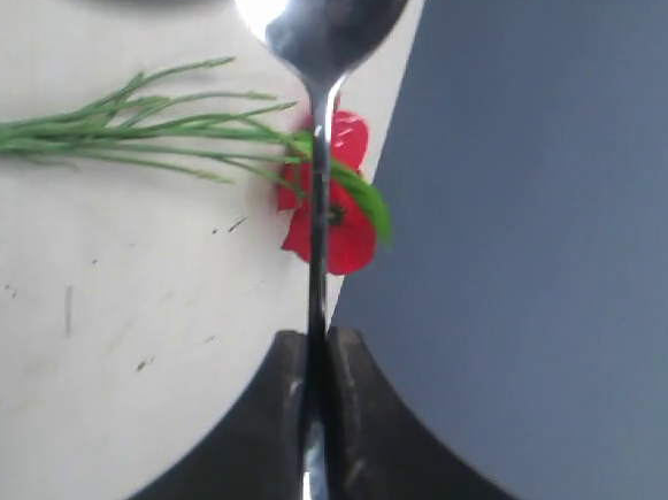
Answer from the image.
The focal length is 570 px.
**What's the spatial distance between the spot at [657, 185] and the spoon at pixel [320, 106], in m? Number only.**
0.639

